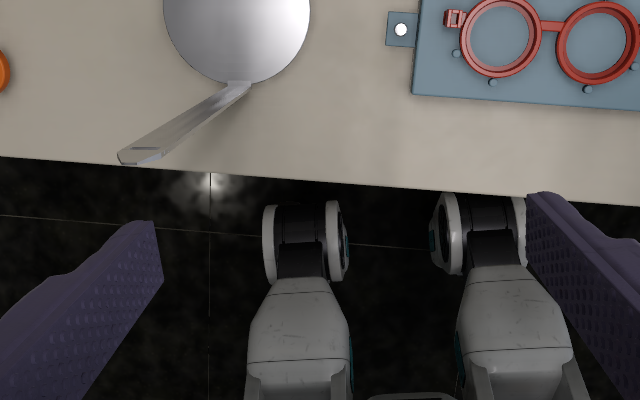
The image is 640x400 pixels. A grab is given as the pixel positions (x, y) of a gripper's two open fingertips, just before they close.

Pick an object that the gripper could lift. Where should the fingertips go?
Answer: [[152, 114], [156, 172]]

